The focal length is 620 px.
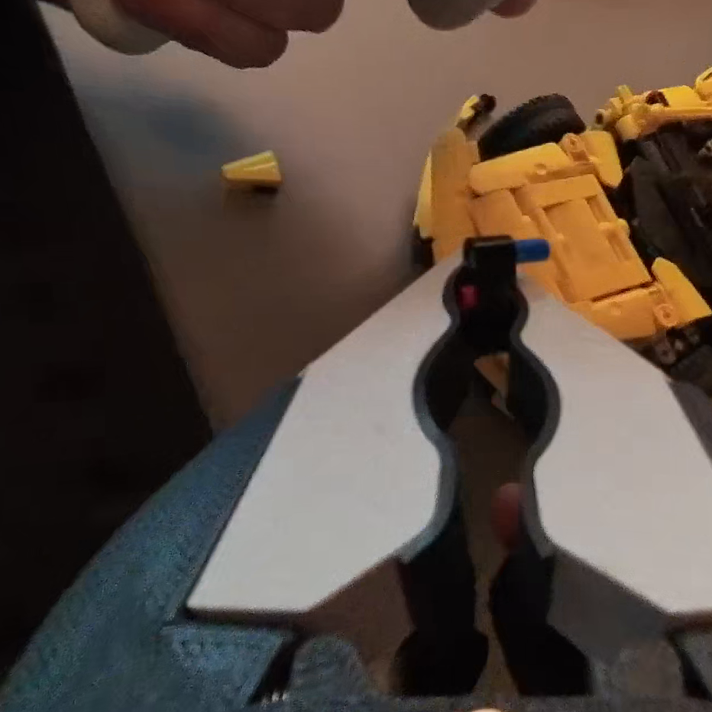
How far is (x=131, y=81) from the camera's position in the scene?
20.9 centimetres

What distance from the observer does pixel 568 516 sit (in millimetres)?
71

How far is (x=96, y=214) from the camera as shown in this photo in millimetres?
171

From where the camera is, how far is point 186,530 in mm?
80

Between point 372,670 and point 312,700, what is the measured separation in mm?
20

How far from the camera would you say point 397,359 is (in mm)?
101

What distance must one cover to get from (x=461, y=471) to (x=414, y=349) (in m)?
0.091

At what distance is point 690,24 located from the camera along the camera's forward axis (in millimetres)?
335

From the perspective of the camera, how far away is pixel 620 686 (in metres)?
0.054

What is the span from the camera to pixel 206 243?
0.193 m

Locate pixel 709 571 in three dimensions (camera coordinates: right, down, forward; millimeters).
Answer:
(39, 24, 61)

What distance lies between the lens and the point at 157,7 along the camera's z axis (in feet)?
0.499

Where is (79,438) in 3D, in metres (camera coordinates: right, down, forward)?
(-0.054, 0.017, 0.146)

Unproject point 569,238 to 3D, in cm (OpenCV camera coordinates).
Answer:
(6.5, -3.5, 17.3)
